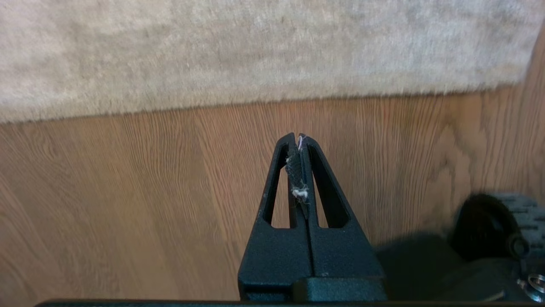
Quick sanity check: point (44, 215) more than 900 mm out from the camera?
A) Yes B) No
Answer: B)
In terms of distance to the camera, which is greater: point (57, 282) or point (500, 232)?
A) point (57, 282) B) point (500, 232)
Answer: A)
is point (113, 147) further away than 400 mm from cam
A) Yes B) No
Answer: A)
